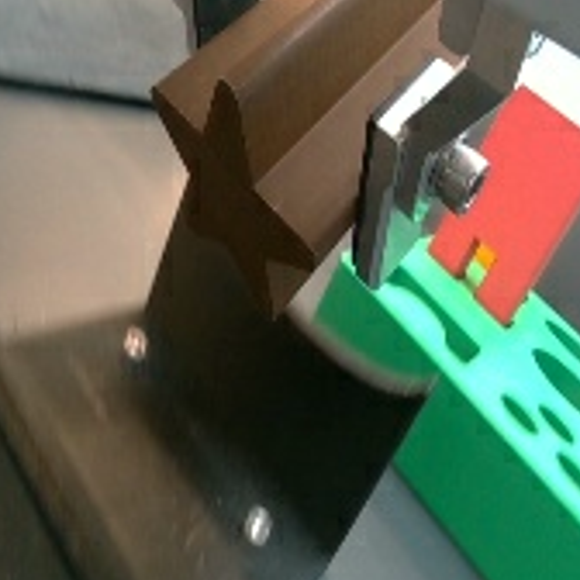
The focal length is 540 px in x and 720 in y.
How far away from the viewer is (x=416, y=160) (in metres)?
0.105

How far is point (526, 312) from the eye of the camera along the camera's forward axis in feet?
1.308

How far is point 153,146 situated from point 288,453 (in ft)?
0.772

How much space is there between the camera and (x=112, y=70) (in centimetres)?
39.0

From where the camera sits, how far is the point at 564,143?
12.63 inches

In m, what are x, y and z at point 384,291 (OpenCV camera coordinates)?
(0.050, 0.001, 0.285)

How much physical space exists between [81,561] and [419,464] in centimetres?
18.6

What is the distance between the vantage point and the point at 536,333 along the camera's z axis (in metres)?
0.380

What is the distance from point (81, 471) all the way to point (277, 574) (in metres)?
0.073

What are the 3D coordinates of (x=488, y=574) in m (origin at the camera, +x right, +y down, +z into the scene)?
(0.093, 0.101, 0.258)

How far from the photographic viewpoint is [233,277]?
0.221m

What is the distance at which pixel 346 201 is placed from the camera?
0.421 feet

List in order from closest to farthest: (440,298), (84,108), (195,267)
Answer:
(195,267) < (440,298) < (84,108)

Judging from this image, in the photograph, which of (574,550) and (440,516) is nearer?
(574,550)

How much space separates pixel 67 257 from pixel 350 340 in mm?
147

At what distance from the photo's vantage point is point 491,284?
351mm

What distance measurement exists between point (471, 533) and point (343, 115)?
188mm

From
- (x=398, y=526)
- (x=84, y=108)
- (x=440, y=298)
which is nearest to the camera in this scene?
(x=398, y=526)

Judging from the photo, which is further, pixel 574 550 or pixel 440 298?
pixel 440 298

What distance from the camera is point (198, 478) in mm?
200

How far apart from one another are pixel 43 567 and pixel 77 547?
3.9 cm

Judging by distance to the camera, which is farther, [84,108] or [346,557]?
[84,108]

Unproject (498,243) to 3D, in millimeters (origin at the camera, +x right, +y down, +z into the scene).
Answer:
(133, -22, 346)
